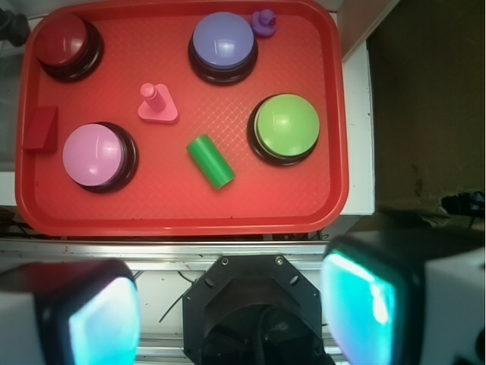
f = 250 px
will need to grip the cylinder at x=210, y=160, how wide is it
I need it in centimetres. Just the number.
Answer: 2.8
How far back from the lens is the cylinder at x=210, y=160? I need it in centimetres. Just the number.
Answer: 27.4
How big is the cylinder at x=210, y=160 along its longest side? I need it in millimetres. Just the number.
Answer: 61
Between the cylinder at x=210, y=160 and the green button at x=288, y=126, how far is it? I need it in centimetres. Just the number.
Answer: 9.1
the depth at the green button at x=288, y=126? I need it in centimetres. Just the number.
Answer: 26.7
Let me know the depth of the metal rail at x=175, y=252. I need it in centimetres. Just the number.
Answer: 28.5
